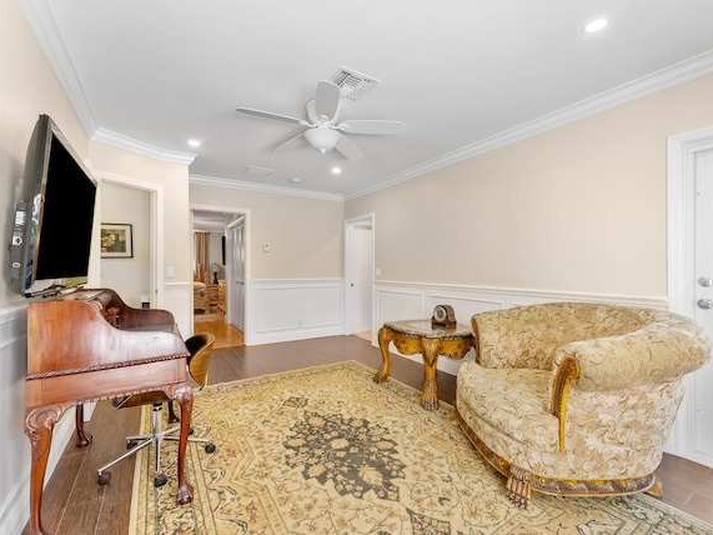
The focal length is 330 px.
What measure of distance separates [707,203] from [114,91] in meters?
4.14

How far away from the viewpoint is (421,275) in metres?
4.31

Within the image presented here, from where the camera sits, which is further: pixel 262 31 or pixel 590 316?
pixel 590 316

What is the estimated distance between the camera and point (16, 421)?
5.21ft

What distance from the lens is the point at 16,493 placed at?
5.10 ft

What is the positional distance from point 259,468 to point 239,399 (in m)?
1.10

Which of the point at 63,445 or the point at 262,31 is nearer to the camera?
the point at 262,31

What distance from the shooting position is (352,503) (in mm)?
1711

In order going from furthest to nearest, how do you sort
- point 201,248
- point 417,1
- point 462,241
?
point 201,248 > point 462,241 > point 417,1

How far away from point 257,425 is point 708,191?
11.4ft

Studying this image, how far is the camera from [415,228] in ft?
14.4

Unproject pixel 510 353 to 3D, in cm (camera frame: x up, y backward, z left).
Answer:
(-64, -247, -114)

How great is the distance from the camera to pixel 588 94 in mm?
2493

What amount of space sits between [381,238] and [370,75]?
294 centimetres

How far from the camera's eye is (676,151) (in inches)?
86.6

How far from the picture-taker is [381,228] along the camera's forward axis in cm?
503

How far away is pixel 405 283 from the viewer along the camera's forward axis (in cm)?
455

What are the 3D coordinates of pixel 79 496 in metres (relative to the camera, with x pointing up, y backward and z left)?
(-1.23, -1.77, 1.49)

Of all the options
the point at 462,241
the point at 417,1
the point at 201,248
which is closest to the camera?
the point at 417,1

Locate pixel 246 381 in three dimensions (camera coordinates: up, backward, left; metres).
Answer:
(-1.19, -3.43, 1.14)

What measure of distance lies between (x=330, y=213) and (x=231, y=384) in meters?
3.38

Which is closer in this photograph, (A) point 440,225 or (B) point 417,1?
(B) point 417,1

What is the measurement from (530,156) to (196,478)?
11.7 ft
